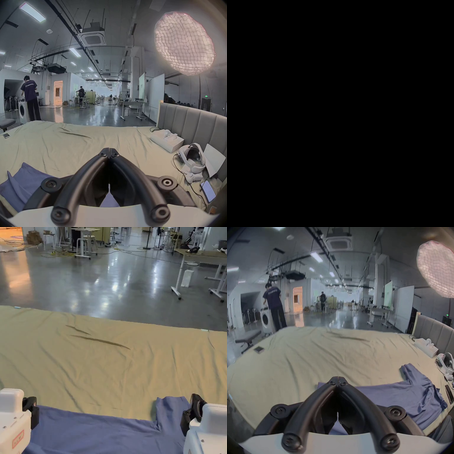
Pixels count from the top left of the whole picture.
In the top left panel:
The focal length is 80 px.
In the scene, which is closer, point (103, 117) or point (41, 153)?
point (41, 153)

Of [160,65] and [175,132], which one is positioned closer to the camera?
[175,132]

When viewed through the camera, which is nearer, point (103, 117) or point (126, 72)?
point (103, 117)

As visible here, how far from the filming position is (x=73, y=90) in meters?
6.81

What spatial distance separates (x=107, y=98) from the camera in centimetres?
696.5

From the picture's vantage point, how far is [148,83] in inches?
146.74

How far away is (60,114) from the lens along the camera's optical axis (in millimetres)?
3621

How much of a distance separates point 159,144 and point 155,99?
9.176 ft

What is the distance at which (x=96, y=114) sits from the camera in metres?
4.17

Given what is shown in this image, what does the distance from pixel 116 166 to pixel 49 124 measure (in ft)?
4.04

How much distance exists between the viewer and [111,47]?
522.6cm

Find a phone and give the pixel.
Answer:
(208, 190)

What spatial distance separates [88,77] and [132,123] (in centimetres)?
655.6

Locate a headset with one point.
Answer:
[192, 157]

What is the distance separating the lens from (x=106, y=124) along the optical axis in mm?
2761

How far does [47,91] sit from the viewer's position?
570.5cm

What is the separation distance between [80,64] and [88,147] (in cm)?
800.8

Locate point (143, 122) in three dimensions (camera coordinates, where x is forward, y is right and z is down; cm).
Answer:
(306.3, 116.0, 35.3)

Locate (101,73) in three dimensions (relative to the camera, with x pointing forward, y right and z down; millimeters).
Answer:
(7410, -1125, -3834)

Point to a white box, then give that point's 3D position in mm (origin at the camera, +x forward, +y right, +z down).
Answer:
[165,142], at (587, 434, 237)
